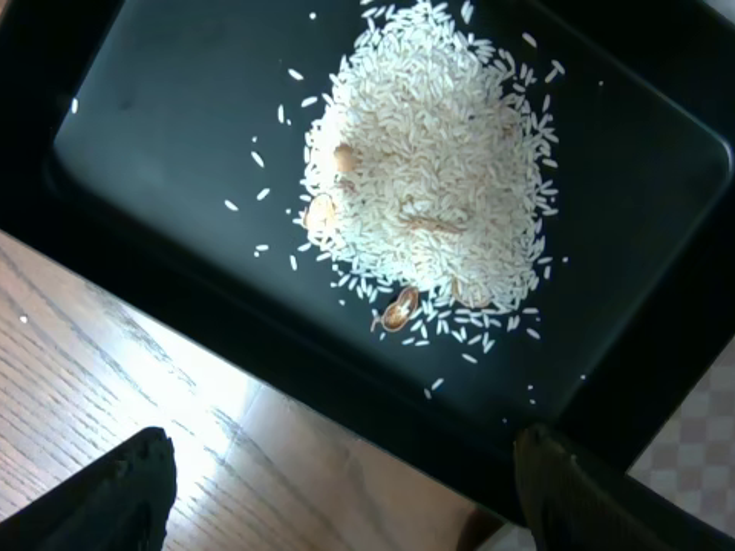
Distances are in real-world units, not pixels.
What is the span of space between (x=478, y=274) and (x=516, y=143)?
0.056 m

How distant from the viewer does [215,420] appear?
0.223 m

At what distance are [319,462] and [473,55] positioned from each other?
0.188m

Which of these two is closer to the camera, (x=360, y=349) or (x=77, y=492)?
(x=77, y=492)

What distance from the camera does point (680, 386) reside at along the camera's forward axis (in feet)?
0.631

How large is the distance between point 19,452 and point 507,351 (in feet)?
0.747

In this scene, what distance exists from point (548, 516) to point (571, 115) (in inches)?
7.04

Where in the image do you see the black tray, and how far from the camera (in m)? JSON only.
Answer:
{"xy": [155, 106], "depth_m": 0.194}

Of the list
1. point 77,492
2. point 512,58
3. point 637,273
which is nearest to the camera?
point 77,492

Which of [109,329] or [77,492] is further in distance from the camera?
[109,329]

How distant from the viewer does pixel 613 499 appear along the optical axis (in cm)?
6.1

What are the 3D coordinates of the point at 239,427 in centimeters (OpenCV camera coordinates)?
(-5.9, 7.0, 22.4)

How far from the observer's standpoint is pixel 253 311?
0.691 ft

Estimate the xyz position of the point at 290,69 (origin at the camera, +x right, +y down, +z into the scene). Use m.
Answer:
(-0.031, -0.081, 0.195)

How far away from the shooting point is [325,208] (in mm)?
204

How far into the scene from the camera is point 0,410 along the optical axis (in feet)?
0.707

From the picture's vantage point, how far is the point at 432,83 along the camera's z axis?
197 mm

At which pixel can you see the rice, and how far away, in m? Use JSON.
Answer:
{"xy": [438, 153], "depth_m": 0.200}

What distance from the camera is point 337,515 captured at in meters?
0.236
